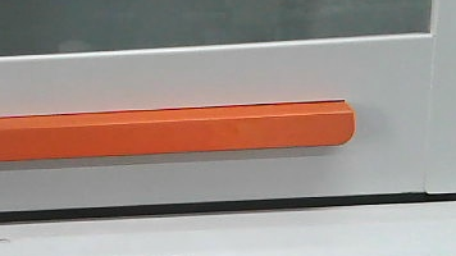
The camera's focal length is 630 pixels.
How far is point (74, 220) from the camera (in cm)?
42.9
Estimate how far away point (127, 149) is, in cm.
39.2
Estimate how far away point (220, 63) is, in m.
0.398
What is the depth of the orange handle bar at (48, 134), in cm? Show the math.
Real size ≈ 2.9 cm
Endpoints: (48, 115), (50, 159)
Size in pixels = √((50 - 48)² + (159 - 115)²) = 44 px
Depth = focal length · real size / size in pixels = 630 · 2.9 / 44 = 41.5 cm
